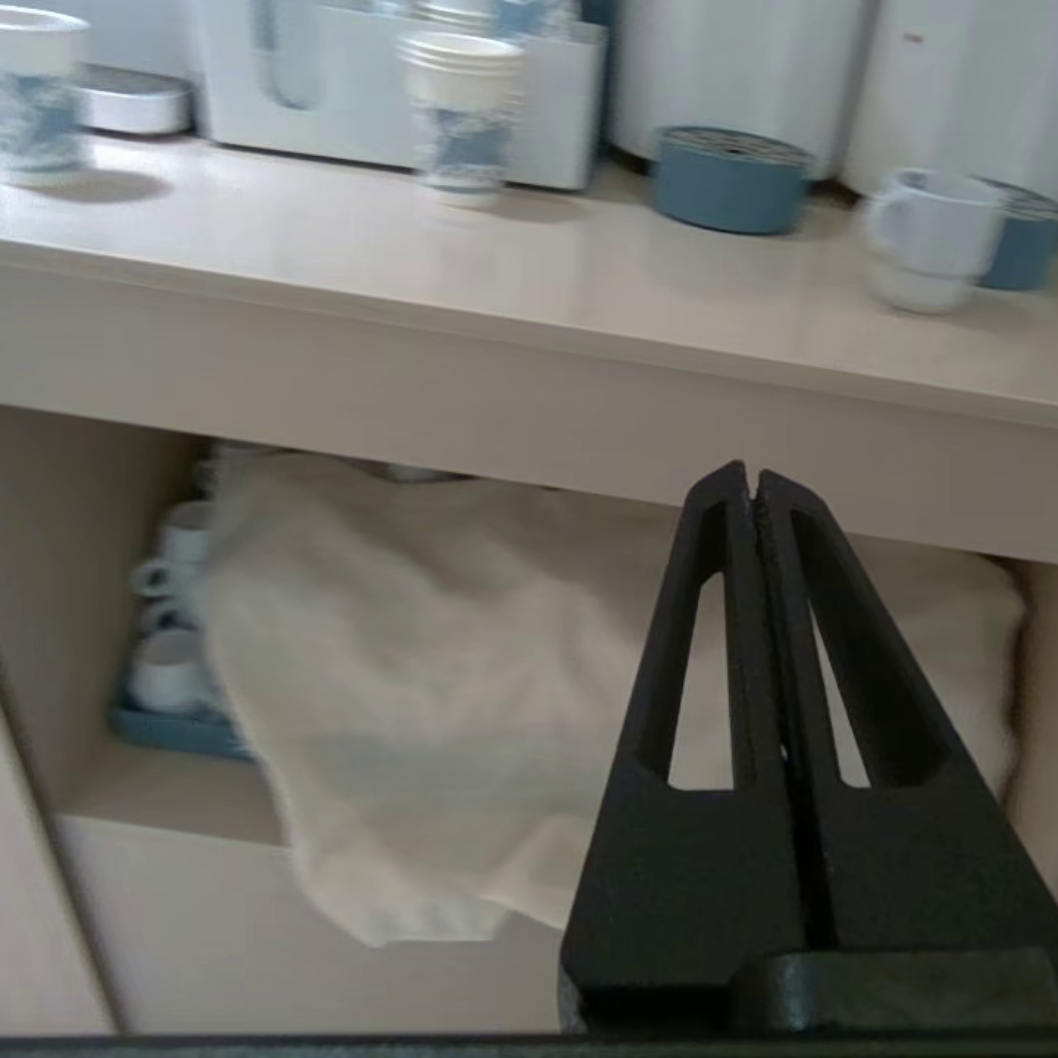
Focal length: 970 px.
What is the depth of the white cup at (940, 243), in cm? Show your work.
Actual span ≈ 8.1 cm
Edge pixels: (863, 232), (993, 252)
Span in the image = sqrt((993 - 863)^2 + (252 - 232)^2) = 132 px
Distance from the camera = focal length * actual span / span in the image = 970 * 8.1 / 132 = 59.5 cm
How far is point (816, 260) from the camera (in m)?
0.67
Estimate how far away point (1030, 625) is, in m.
0.83
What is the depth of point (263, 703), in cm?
78.6
